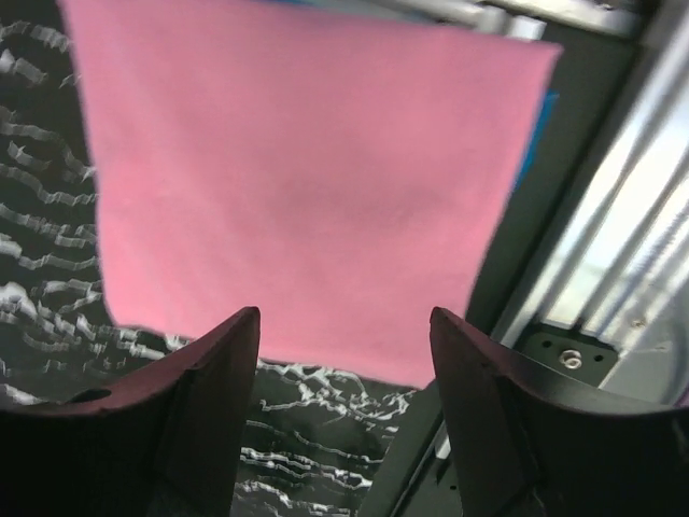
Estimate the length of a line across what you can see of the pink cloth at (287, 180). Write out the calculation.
Real span ≈ 24.6 cm
Edge pixels: (90, 146), (498, 218)
Span in the image = √((498 - 90)² + (218 - 146)²) = 414 px
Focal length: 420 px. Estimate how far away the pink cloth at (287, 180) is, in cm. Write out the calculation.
Depth = focal length × real span / span in the image = 420 × 24.6 / 414 = 25.0 cm
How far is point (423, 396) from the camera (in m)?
0.35
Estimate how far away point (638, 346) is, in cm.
30.4
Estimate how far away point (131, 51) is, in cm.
22.2
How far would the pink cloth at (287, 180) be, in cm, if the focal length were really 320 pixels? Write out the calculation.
Depth = focal length × real span / span in the image = 320 × 24.6 / 414 = 19.0 cm
